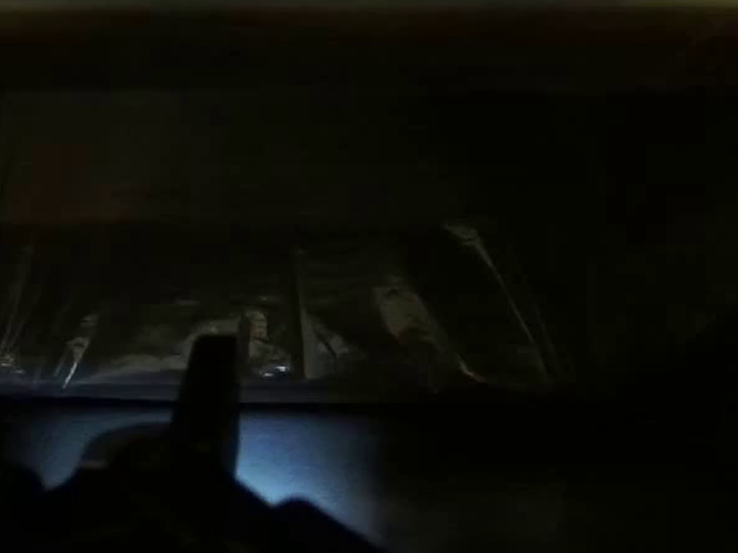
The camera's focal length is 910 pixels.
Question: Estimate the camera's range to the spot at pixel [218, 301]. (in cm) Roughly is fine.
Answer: Roughly 46 centimetres from the viewpoint.

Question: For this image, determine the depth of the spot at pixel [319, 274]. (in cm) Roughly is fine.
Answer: 46 centimetres or so.

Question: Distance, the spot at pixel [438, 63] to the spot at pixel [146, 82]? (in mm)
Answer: Around 35 millimetres.

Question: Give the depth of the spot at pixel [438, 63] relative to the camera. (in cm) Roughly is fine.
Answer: 11 centimetres from the camera.

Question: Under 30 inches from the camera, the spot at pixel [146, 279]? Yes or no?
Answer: Yes

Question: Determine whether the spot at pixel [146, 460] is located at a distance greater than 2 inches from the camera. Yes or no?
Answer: Yes

